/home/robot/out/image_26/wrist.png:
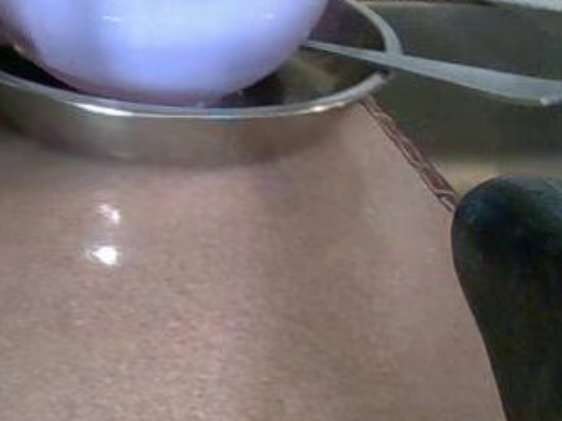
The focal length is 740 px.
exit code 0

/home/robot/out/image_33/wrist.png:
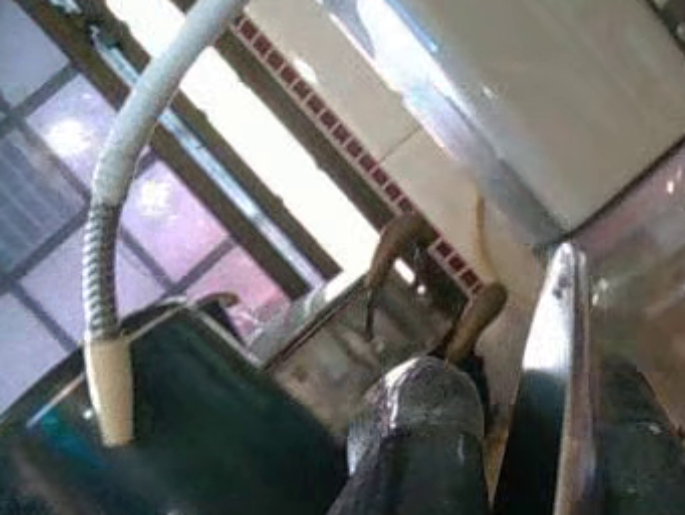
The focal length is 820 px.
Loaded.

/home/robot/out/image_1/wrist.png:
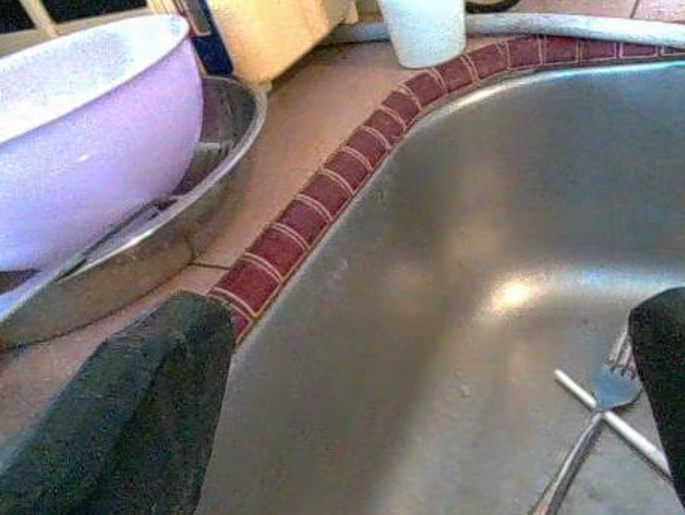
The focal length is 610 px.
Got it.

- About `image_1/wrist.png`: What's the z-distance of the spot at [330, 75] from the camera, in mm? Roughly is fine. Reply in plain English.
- Roughly 348 millimetres.
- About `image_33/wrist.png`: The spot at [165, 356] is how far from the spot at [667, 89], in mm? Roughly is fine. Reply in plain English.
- I get 267 millimetres.
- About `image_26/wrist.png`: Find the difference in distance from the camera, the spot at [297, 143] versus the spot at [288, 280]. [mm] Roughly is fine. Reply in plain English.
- About 53 millimetres.
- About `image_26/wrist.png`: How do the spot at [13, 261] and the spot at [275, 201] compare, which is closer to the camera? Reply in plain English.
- It's the spot at [13, 261].
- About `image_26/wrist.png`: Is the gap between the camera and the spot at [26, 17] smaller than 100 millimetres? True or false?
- False.
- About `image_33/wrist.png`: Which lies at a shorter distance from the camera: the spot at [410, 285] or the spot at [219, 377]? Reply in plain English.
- It's the spot at [219, 377].
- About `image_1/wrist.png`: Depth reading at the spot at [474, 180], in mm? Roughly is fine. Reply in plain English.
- Depth: 315 millimetres.
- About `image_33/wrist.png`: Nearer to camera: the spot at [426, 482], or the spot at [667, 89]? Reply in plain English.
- Looks like the spot at [426, 482].
